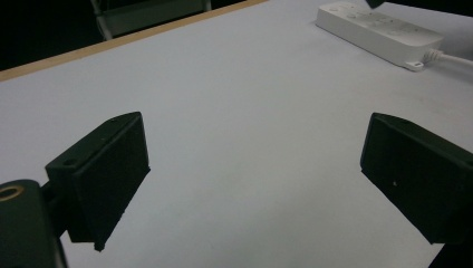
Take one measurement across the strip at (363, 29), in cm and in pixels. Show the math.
True size ≈ 20.2 cm
Opposite edges: (316, 13), (429, 53)
Apparent size = √((429 - 316)² + (53 - 13)²) = 120 px
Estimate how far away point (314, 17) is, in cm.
51.1
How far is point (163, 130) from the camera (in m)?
0.273
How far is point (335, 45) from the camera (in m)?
0.404
